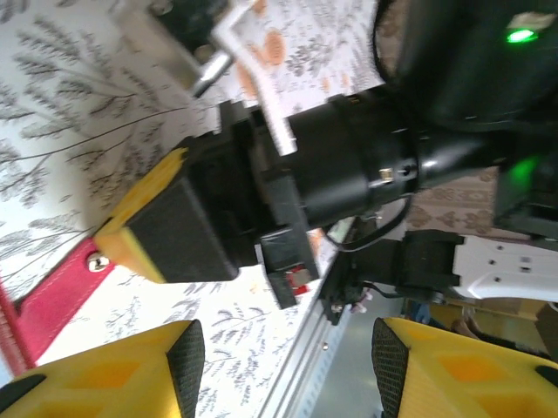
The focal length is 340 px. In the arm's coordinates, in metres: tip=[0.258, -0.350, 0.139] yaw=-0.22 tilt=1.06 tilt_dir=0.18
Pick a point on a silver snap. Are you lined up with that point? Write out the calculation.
Silver snap: at (98, 261)
Where the gripper would land if lowered straight down: (63, 272)
Error right in the picture ≈ 0.016 m
Error up in the picture ≈ 0.002 m
Picture right, in the arm's axes = (cos(yaw), sin(yaw)) = (cos(-0.22), sin(-0.22)) = (0.976, -0.218)
Picture up, in the arm's axes = (-sin(yaw), cos(yaw)) = (0.218, 0.976)
Move = error right × picture right + error up × picture up = 0.016 × (0.976, -0.218) + 0.002 × (0.218, 0.976) = (0.016, -0.002) m
Goal = tip + move = (0.258, -0.350) + (0.016, -0.002) = (0.274, -0.352) m
Distance to move = √(0.016² + (-0.002)²) = 0.016 m
Lined up (within 0.02 m)? 0.016 < 0.02, so yes
